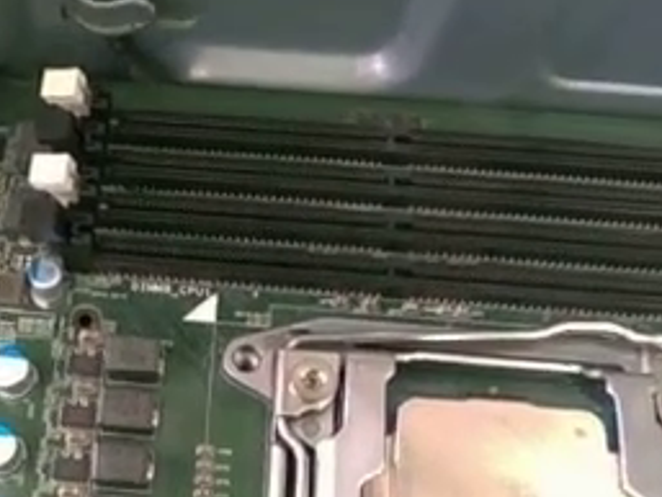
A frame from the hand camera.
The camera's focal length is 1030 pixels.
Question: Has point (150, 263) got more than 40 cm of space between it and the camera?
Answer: No.

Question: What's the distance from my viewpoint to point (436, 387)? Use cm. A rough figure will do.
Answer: ~20 cm.

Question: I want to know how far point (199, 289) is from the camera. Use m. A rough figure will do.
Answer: ~0.20 m.

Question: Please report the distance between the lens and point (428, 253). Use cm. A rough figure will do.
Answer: ~21 cm.

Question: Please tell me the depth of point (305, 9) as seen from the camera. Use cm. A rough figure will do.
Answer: ~21 cm.

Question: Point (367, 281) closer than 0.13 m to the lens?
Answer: No.

